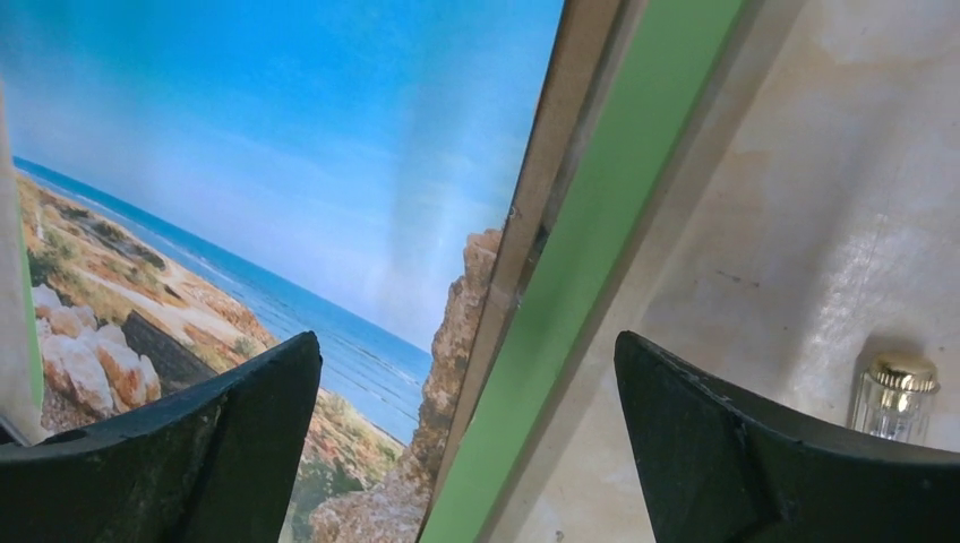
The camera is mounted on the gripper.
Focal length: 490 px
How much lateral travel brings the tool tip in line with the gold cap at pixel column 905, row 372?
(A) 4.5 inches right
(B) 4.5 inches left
(A) 4.5 inches right
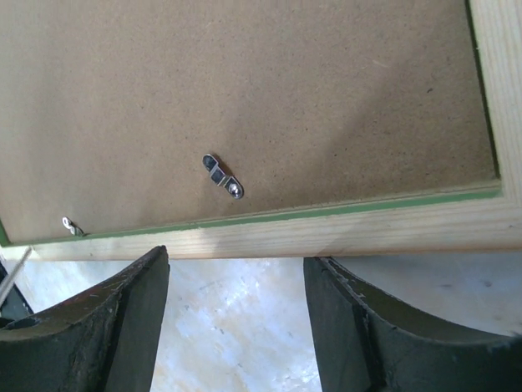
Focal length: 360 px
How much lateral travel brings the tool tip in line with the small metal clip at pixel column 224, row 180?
0.2 inches left
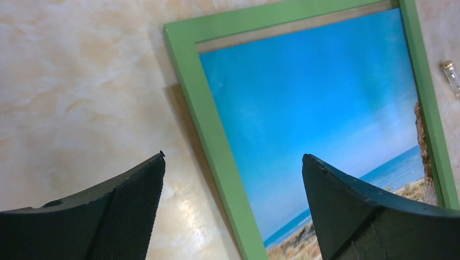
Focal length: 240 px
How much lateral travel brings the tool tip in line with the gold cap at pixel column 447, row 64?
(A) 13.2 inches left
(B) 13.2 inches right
(B) 13.2 inches right
